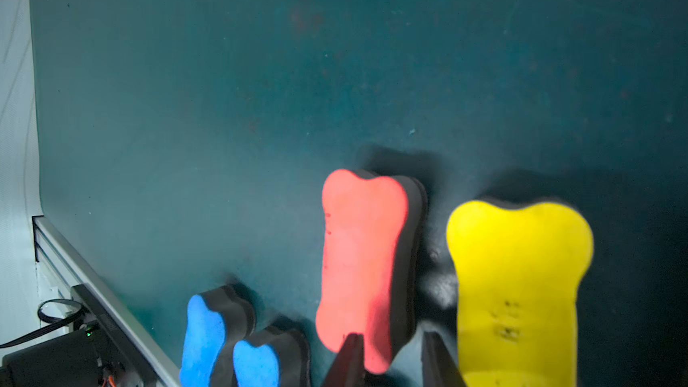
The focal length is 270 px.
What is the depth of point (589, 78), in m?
0.08
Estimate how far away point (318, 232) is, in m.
0.14
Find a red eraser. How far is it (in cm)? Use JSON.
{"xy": [373, 208], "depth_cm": 9.8}
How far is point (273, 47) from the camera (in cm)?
14.7
